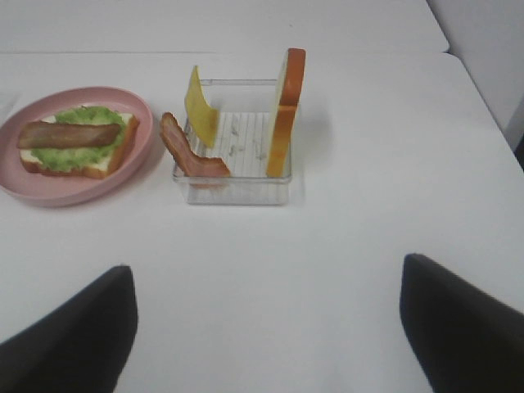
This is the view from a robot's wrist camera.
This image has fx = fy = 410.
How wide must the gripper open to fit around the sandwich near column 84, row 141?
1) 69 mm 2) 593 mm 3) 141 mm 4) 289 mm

3

